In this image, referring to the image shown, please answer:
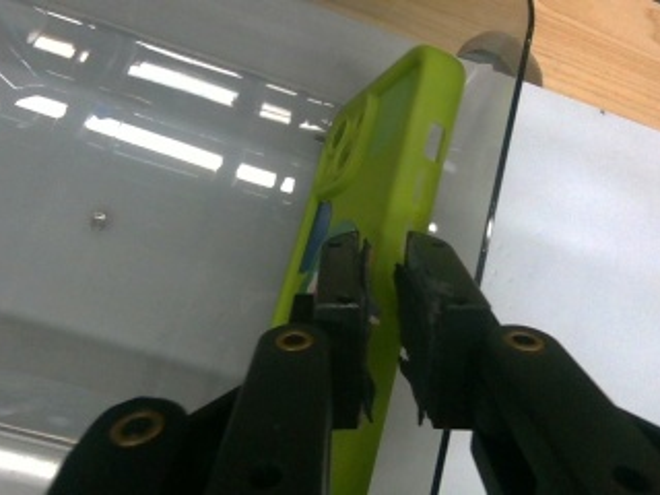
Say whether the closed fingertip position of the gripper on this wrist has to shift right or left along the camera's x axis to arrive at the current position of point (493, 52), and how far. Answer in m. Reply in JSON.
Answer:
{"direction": "right", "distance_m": 0.035}

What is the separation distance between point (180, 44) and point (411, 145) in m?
0.14

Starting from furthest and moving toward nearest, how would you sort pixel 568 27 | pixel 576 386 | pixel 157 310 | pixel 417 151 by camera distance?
pixel 568 27 → pixel 157 310 → pixel 417 151 → pixel 576 386

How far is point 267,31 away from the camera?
20.4 centimetres

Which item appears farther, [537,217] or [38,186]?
[537,217]

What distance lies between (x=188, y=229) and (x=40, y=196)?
0.193 feet

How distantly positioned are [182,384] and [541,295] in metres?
0.16

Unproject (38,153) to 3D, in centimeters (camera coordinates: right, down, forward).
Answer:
(-11.7, -3.8, 18.1)

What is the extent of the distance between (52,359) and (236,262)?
7.7 cm

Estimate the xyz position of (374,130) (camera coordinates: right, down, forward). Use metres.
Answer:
(0.015, -0.039, 0.149)

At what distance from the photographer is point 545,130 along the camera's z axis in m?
0.22

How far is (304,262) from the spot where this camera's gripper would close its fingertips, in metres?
0.07

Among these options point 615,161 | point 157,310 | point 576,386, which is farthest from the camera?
point 615,161

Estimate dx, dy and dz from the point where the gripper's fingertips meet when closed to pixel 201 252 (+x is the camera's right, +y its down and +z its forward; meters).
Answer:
(-0.063, -0.004, 0.071)

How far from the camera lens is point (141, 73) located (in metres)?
0.19

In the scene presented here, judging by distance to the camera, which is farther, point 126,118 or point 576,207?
point 576,207

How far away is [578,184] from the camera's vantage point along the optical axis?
214mm

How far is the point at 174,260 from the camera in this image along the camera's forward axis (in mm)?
182

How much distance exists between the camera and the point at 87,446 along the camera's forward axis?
0.181ft

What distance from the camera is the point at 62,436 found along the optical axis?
16.6 cm

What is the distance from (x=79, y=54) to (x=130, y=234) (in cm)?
8.1

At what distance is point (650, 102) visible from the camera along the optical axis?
0.25 metres

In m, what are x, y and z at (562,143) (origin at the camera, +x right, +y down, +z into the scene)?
(0.114, -0.051, 0.217)

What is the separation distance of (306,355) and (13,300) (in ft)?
0.51

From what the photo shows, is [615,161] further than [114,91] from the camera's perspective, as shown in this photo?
Yes

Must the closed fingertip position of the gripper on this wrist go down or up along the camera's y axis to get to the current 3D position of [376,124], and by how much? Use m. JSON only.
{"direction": "up", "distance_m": 0.048}

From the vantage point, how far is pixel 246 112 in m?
0.20
